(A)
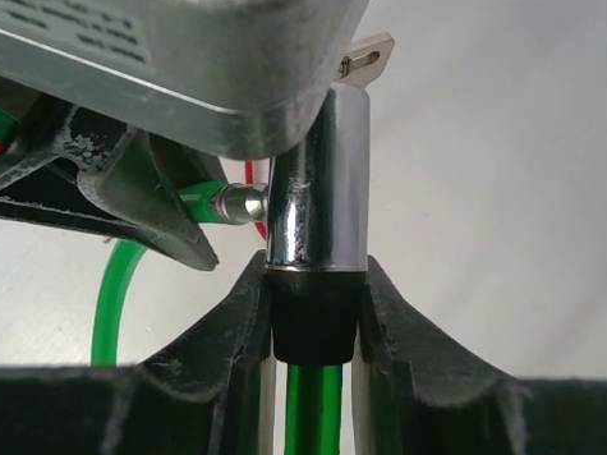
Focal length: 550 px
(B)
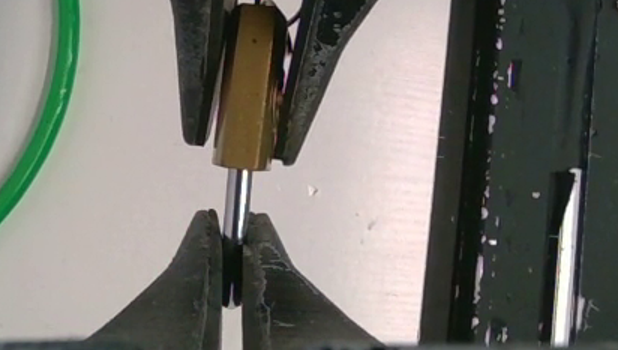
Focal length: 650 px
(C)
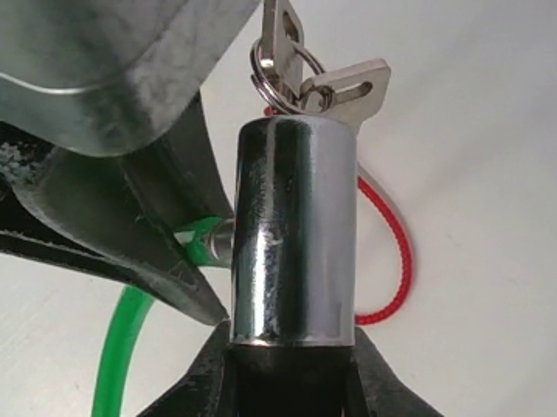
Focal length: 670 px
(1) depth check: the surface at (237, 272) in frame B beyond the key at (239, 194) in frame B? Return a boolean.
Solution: False
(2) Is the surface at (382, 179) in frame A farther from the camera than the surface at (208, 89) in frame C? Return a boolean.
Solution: False
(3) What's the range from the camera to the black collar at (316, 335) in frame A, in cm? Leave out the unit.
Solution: 11.3
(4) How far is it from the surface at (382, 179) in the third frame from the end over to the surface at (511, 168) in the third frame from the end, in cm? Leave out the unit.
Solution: 8.4
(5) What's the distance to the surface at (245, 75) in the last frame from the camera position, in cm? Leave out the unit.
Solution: 43.0
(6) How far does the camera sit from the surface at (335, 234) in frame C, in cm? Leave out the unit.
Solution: 11.5
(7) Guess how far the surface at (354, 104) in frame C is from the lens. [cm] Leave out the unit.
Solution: 13.5
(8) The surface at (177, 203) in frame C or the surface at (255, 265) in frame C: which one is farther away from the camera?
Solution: surface at (177, 203) in frame C
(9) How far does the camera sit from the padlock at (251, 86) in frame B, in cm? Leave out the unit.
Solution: 12.3
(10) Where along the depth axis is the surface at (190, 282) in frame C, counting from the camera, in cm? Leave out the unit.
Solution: 17.8
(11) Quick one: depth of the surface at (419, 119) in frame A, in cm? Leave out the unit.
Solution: 36.8
